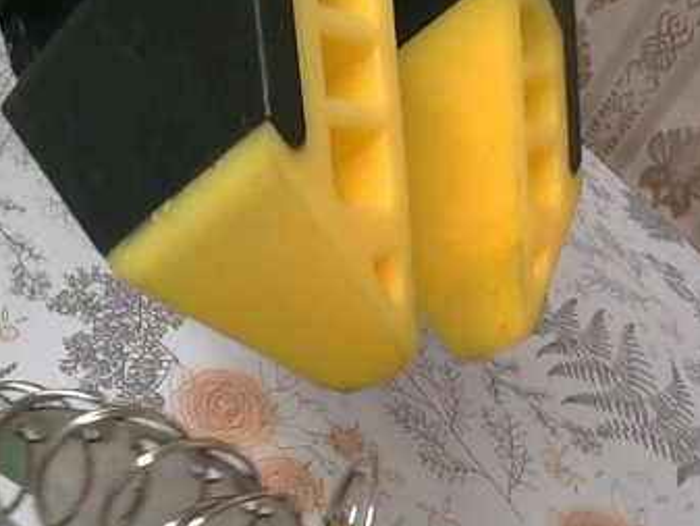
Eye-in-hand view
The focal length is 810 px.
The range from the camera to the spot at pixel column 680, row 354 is 48 centimetres.
